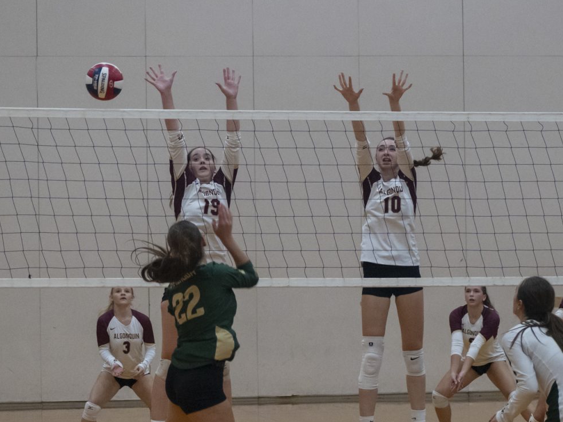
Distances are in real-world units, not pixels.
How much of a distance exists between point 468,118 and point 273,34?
23.7 feet

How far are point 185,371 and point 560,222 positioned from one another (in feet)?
33.9

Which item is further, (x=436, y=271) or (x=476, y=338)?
(x=436, y=271)

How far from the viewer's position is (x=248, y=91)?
16.5m

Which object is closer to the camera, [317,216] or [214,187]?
[214,187]

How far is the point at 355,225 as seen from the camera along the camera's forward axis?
54.4ft

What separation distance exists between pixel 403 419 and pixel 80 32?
571cm

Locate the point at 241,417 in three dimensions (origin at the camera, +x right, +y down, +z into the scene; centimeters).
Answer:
(-39, 198, 1456)

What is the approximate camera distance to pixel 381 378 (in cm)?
1659

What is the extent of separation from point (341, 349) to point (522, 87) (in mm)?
3573

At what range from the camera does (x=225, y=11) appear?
16.6m

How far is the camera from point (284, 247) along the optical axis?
54.1ft

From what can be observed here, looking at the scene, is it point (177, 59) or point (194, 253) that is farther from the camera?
point (177, 59)

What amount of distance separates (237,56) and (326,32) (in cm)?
103

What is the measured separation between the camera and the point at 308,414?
14720 millimetres

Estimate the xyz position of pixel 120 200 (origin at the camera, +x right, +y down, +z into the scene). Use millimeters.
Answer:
(-1734, -108, 16339)

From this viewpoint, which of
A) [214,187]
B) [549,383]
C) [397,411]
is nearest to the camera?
[549,383]

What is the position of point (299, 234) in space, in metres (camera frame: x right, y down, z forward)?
(0.20, 0.25, 16.42)

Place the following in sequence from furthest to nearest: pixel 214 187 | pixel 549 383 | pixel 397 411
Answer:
1. pixel 397 411
2. pixel 214 187
3. pixel 549 383

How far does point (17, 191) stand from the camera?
16.2 meters

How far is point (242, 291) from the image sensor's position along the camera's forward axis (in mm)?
16412

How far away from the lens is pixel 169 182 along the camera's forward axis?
16.0 m

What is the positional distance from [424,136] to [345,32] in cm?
145
